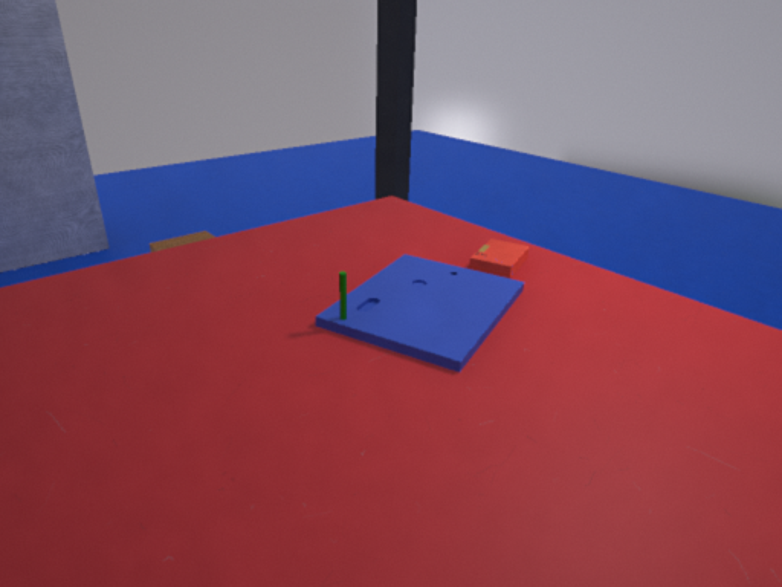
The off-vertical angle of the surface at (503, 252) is 90 deg.
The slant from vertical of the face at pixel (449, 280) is 89 deg.
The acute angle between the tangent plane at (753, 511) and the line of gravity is 90 deg.
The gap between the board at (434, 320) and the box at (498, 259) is 18 millimeters.
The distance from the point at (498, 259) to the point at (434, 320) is 160 millimeters.
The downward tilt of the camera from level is 27 deg.
